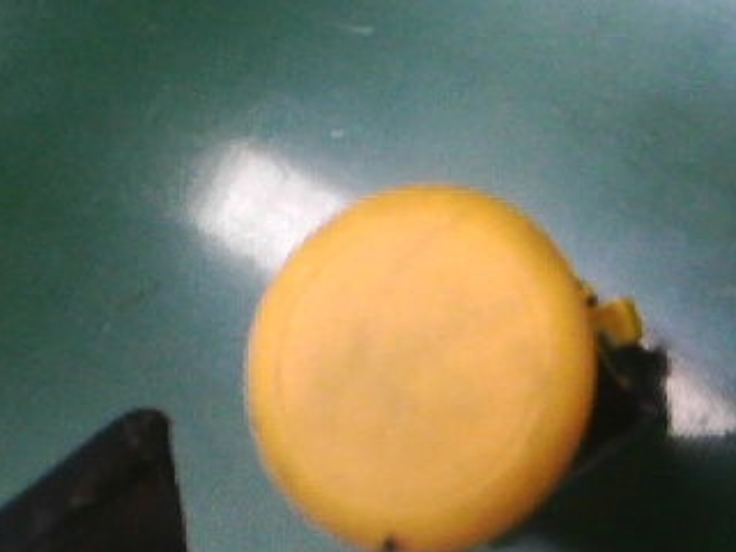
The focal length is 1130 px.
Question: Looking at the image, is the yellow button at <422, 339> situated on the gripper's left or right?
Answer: left

